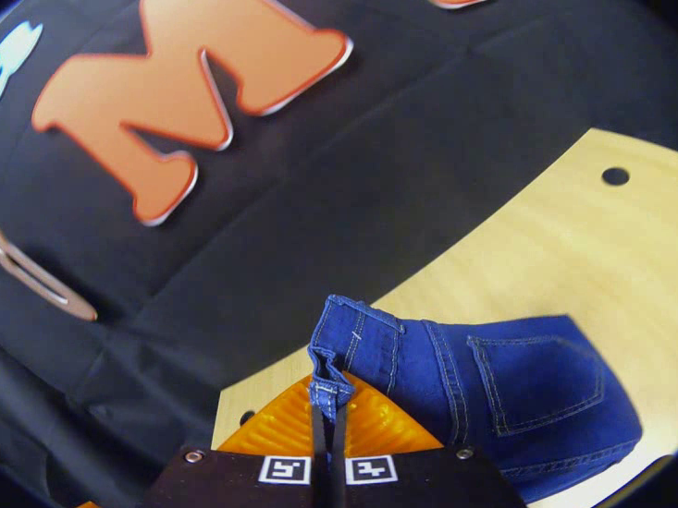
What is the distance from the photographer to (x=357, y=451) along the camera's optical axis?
6.9 cm

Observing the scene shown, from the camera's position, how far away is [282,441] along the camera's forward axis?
0.237ft

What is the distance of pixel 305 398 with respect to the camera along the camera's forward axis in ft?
0.332

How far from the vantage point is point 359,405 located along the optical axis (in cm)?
9.7

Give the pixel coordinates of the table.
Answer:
(645, 254)

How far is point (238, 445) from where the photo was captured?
0.219 feet

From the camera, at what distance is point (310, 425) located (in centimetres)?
8.3

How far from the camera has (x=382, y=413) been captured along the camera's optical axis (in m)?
0.091

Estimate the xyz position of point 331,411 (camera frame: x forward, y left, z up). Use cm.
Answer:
(9.3, 0.2, -7.0)

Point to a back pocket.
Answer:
(533, 382)

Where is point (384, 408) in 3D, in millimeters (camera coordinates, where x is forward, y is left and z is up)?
(94, -19, -69)

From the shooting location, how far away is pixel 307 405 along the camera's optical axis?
96 millimetres
